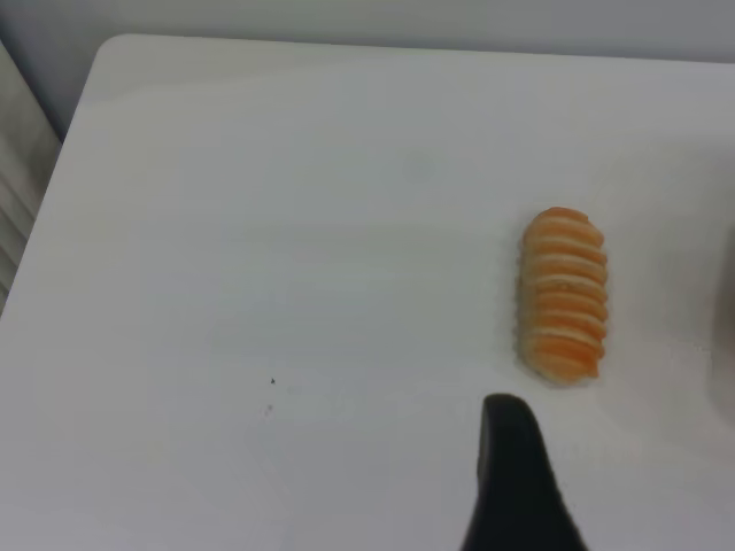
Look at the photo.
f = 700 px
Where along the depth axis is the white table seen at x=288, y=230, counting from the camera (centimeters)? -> About 58.1 cm.
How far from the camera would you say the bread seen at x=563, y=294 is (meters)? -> Its depth is about 0.516 m.
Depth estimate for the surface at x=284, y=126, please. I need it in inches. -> Looks like 25.1 in.
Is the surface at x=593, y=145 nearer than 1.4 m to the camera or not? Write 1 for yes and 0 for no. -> 1
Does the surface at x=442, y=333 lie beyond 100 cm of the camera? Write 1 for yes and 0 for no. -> 0
